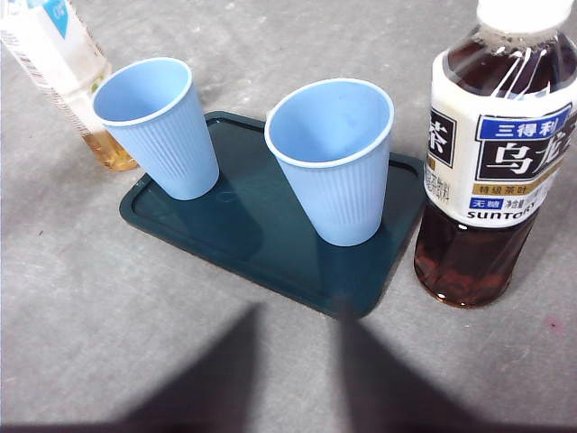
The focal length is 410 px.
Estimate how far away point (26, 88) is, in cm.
59.7
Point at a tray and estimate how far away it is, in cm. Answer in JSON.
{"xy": [249, 225], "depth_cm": 35.8}
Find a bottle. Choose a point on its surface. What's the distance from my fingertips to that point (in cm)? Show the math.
Where the fingertips would meet: at (298, 313), depth: about 12.3 cm
Bottle: at (42, 32), depth: about 33.1 cm
Ahead = object depth - fingertip depth = 33.1 - 12.3 = 20.8 cm
Right of the fingertips: about -20.7 cm
Down from the fingertips: about -17.9 cm
Distance = sqrt(ahead^2 + right^2 + down^2) = sqrt(20.8^2 + (-20.7)^2 + (-17.9)^2) = 34.4 cm
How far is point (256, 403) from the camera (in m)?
0.27
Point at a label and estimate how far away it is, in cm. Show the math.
Location: (498, 149)
Edge pixels: (429, 133), (559, 162)
Size in the image = sqrt((559 - 429)^2 + (162 - 133)^2) = 133 px
Real size: about 5.7 cm
Depth = focal length * real size / size in the image = 410 * 5.7 / 133 = 17.6 cm
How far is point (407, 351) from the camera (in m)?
0.27
